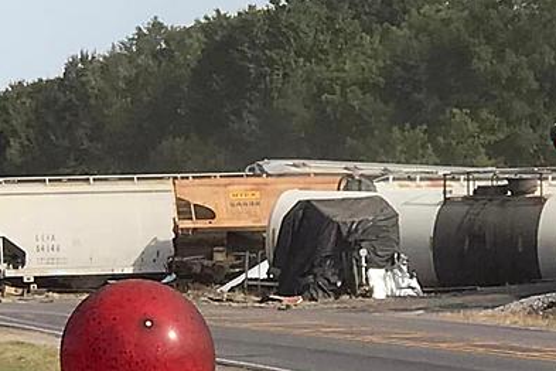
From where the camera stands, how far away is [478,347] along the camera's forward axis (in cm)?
2701

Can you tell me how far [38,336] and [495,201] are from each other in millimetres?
19814

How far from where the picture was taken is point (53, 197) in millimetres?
63929

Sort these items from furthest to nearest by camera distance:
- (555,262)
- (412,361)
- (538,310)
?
(555,262)
(538,310)
(412,361)

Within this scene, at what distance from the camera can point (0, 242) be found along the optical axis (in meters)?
63.4

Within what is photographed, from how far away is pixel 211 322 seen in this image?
38943mm

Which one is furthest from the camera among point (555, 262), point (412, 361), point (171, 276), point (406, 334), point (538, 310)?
point (171, 276)

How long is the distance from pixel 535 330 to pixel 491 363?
8502 millimetres

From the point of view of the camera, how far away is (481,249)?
51359 mm

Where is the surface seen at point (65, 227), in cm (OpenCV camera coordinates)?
(-741, 146, 6405)

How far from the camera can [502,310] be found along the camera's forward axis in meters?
38.3

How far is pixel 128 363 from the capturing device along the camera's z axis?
5.25 m

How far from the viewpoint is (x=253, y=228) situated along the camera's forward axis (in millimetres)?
60733

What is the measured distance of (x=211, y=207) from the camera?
61.0m

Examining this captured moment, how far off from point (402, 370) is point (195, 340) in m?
18.1

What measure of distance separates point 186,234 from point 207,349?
2185 inches

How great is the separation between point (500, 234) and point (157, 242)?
56.6ft

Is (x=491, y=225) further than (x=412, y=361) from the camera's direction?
Yes

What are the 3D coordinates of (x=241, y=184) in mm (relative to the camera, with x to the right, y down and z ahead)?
(-1234, -24, 61477)

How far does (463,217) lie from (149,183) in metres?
15.8

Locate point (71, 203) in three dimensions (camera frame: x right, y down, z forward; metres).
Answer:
(-7.20, 0.62, 63.91)

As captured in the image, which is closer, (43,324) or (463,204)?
(43,324)

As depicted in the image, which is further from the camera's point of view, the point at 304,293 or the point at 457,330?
the point at 304,293
